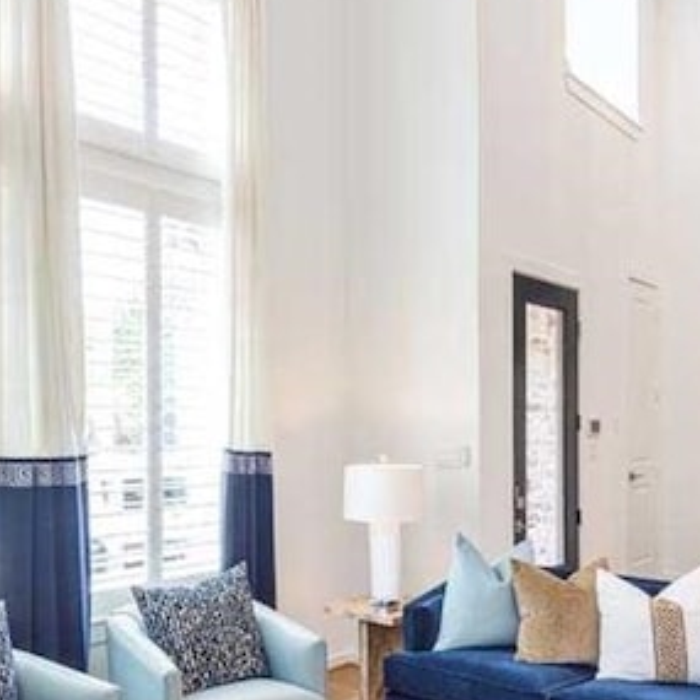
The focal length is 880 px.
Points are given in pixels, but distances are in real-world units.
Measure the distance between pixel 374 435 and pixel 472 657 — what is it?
1989mm

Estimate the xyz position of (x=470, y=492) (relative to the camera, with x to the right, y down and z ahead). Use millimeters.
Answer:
(652, 794, 4774)

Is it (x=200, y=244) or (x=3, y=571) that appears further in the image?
(x=200, y=244)

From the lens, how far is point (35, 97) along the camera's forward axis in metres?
3.68

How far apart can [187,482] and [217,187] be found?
1530 mm

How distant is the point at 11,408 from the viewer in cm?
343

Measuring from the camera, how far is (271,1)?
17.1ft

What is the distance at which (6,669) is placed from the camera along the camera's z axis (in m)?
2.87

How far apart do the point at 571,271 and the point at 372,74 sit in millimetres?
1729

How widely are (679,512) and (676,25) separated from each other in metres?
3.68

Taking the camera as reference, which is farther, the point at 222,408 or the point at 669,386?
the point at 669,386

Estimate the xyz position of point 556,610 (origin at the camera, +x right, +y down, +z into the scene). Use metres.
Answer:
(0.82, 1.05, 3.43)

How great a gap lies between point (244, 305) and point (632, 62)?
396 cm

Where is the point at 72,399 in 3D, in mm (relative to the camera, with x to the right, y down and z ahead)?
(-1151, 216, 3620)

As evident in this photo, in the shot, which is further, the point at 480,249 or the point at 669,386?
the point at 669,386

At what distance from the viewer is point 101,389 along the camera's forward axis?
4.02m

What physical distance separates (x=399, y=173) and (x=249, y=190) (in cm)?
106

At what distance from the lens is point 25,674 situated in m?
2.96

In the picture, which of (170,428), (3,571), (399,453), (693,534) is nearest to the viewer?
(3,571)

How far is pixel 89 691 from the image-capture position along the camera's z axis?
110 inches

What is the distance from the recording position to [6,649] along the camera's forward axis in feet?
9.58

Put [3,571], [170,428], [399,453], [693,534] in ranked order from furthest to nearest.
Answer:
[693,534] → [399,453] → [170,428] → [3,571]

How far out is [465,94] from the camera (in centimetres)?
500
